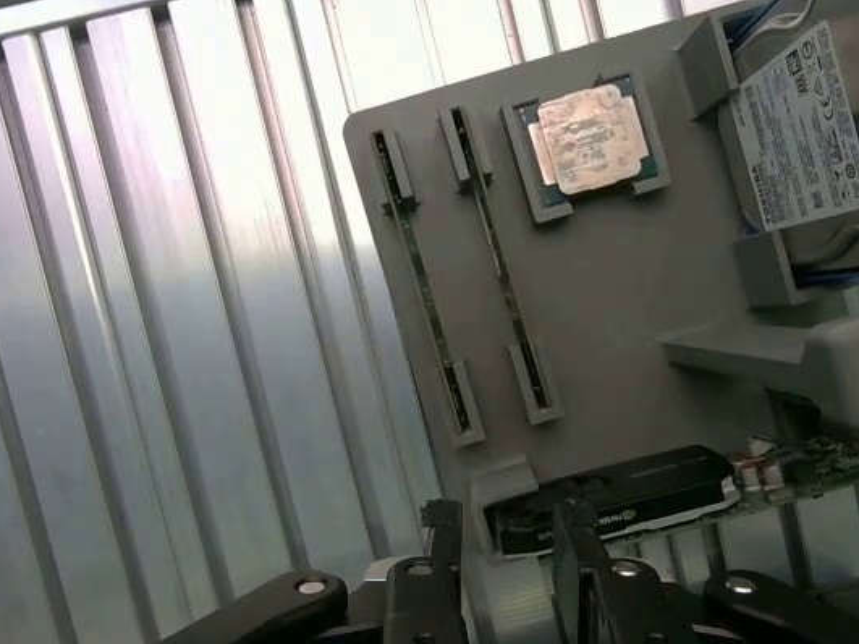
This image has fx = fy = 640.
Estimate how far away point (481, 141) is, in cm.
27.3
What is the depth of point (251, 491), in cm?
30.5
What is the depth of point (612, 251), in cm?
29.7
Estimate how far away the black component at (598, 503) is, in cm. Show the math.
Physical size ~ 9.1 cm
Edges: (495, 532), (732, 466)
Size in pixels = sqrt((732 - 495)**2 + (532 - 466)**2) = 246 px
Depth = focal length * physical size / size in pixels = 640 * 9.1 / 246 = 23.7 cm
